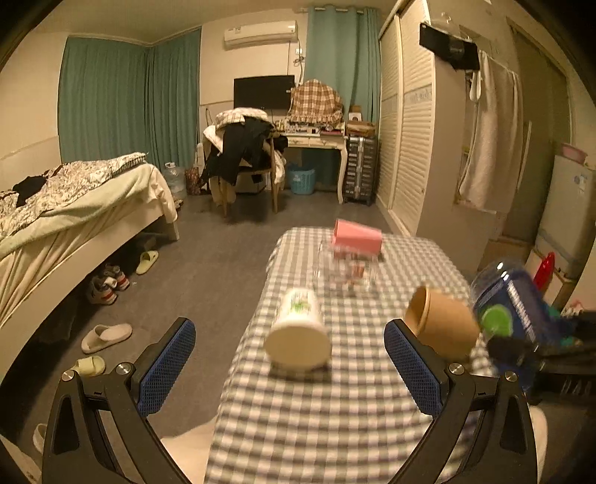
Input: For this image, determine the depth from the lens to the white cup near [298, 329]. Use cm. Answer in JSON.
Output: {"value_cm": 21.5}
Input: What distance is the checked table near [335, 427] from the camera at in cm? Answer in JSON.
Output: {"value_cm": 17.5}
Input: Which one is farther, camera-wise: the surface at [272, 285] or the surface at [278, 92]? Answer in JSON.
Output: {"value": "surface at [278, 92]"}
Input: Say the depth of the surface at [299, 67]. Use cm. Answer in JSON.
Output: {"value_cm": 202.5}
